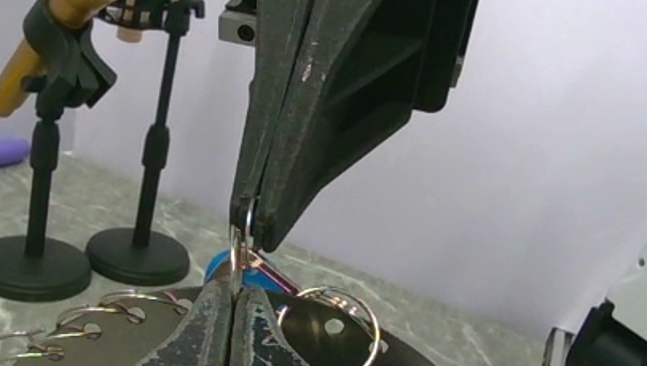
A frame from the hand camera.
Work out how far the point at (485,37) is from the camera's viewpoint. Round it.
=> It's about 77 cm away.
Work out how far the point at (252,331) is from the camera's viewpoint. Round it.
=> It's about 11 cm away.
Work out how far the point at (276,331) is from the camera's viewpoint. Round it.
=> It's about 11 cm away.
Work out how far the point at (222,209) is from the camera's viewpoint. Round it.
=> It's about 94 cm away.
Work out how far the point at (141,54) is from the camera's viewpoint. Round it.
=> It's about 94 cm away.
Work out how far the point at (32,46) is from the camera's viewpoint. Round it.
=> It's about 56 cm away.
